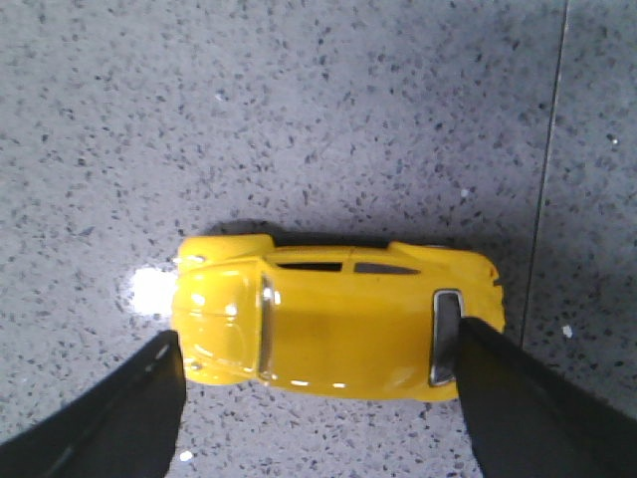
<question>Report the distance the yellow beetle at (336, 321) lies ahead of the fingertips along the gripper's heading. Round it.</question>
<answer>The yellow beetle at (336, 321): 2 cm.</answer>
